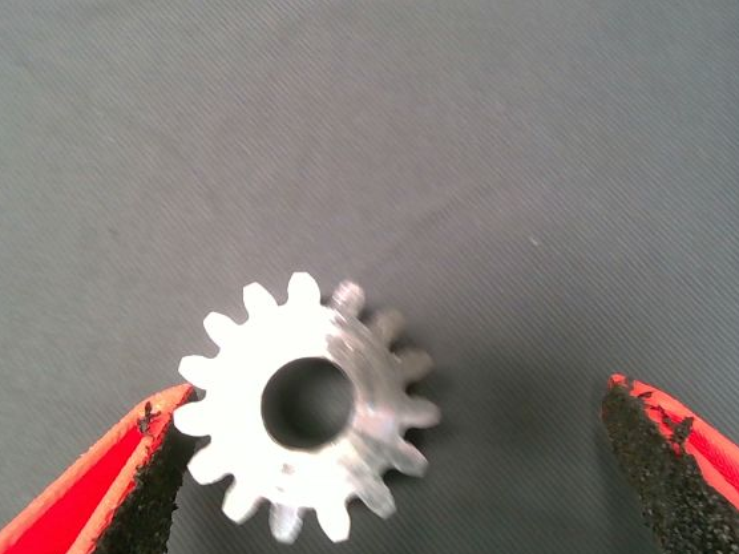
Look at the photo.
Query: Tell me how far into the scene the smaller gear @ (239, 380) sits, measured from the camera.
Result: Roughly 7.8 cm.
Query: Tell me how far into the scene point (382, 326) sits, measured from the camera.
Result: Roughly 8.6 cm.
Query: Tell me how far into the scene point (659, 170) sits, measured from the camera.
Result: Roughly 11.0 cm.
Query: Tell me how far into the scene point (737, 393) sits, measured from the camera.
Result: Roughly 10.2 cm.
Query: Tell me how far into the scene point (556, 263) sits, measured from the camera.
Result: Roughly 10.8 cm.
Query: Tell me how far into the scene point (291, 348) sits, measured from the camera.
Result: Roughly 8.0 cm.
